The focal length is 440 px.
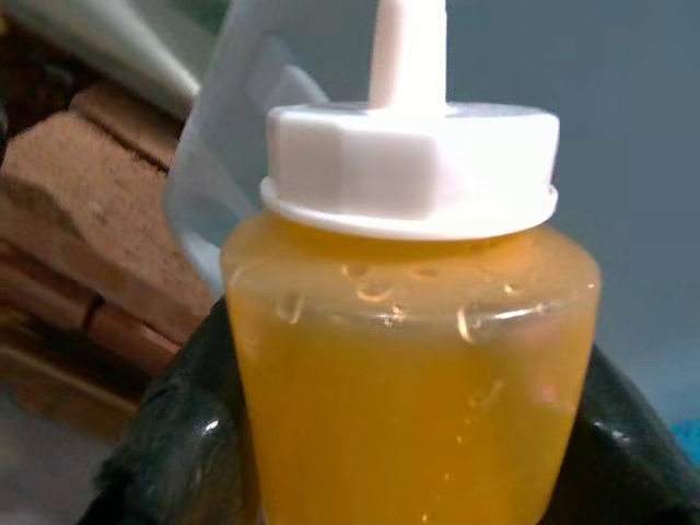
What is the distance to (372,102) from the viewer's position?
60 mm

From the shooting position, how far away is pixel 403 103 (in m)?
0.058

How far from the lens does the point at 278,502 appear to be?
0.064 meters

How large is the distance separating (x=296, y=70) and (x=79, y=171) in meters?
0.235

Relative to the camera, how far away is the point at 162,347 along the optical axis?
357 mm

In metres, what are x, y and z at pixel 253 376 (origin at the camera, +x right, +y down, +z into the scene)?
(-0.013, 0.016, 0.059)

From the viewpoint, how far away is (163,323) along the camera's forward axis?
0.333 meters

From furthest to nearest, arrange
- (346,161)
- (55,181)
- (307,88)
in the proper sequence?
(55,181) → (307,88) → (346,161)

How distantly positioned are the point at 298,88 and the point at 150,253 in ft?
0.673

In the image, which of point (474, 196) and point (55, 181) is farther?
point (55, 181)

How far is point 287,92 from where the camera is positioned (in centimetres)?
13.9

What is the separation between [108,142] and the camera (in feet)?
1.043

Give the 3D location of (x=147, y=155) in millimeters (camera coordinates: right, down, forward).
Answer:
(-155, -81, 332)

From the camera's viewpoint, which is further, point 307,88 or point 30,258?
point 30,258

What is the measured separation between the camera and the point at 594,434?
58mm

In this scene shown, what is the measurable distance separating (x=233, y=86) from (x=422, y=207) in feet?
0.397

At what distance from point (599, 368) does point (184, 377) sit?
0.061m

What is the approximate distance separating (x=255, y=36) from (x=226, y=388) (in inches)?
4.63

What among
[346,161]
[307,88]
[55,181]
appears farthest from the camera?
[55,181]

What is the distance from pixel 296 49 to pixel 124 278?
24.0 centimetres

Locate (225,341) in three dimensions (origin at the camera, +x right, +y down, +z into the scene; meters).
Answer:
(-0.018, 0.012, 0.065)

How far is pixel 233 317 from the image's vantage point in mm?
61

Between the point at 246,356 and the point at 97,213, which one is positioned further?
the point at 97,213
